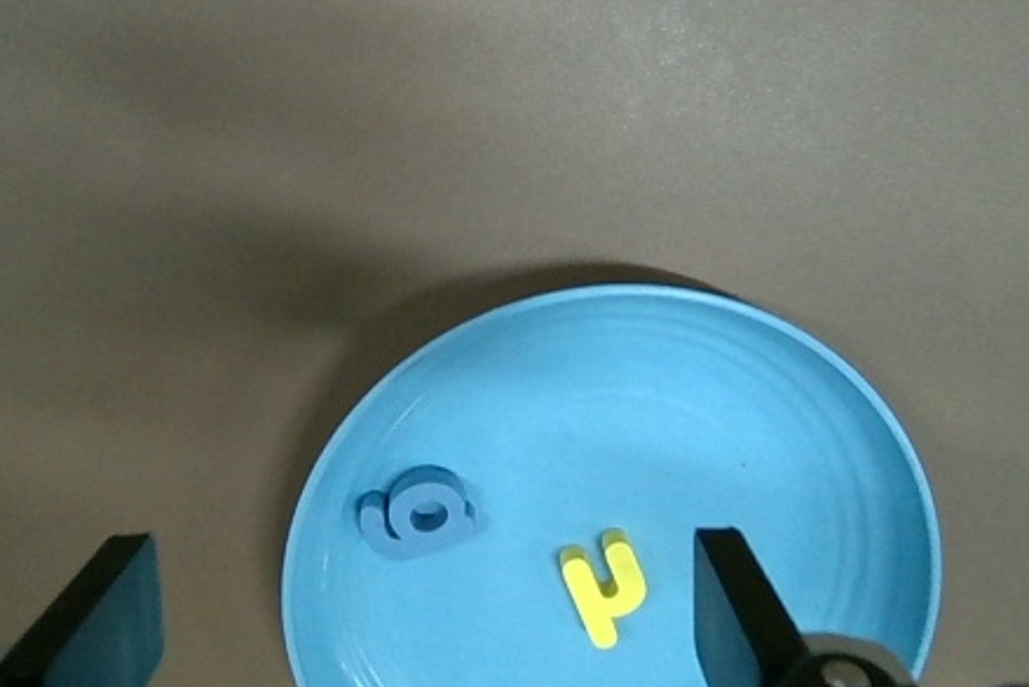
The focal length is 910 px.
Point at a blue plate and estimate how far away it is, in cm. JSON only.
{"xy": [657, 413], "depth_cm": 28.1}
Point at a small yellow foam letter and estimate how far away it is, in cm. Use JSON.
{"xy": [610, 601], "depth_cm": 28.3}
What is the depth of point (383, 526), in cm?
27.5
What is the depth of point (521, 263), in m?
0.27
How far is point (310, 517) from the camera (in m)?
0.26
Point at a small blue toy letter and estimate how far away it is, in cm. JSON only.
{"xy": [423, 514], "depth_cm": 28.2}
